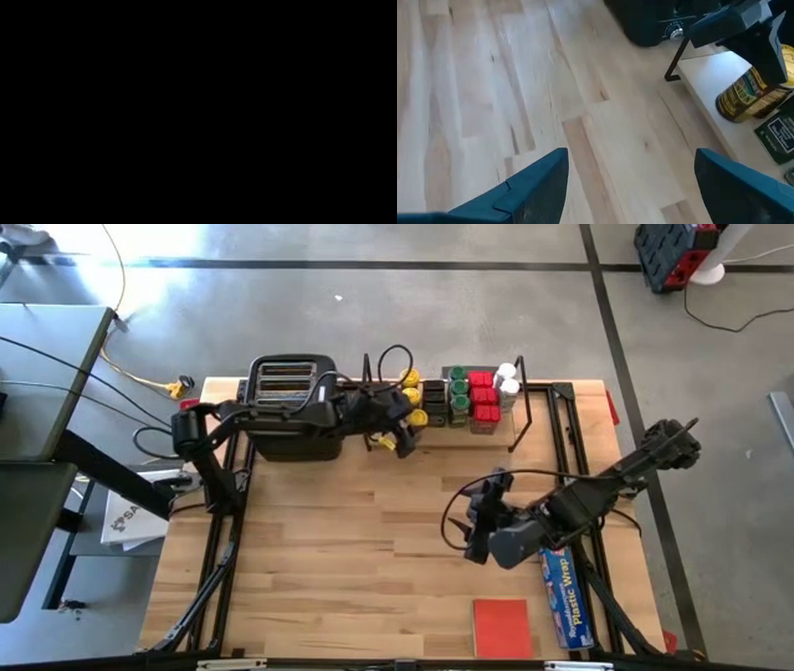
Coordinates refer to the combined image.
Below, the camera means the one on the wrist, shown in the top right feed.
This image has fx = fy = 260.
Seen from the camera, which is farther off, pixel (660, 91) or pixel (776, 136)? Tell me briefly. My answer is pixel (660, 91).
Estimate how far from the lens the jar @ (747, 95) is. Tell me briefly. Maybe 33.7 cm.
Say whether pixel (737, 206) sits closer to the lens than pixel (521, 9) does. yep
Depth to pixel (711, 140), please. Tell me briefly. 41.0 cm, roughly.
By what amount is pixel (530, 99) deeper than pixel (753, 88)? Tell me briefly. Depth difference is 7.8 cm.
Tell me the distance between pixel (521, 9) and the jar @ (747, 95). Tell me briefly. Estimated: 42.6 cm.
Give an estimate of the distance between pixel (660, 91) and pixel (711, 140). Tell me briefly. Straight line: 11.6 cm.
